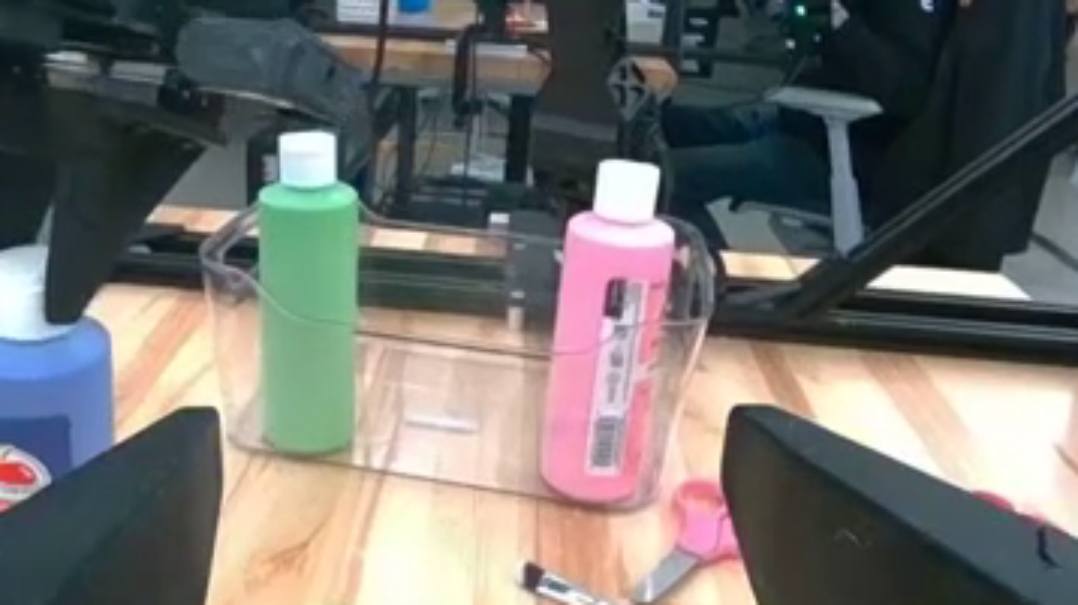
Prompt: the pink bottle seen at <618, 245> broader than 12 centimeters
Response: No

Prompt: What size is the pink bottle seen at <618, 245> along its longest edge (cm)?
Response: 16.6

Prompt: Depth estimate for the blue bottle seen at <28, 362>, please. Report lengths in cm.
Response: 31.3

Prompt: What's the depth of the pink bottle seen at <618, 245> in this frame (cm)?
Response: 43.4

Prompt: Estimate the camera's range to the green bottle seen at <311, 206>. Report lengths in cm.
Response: 46.1

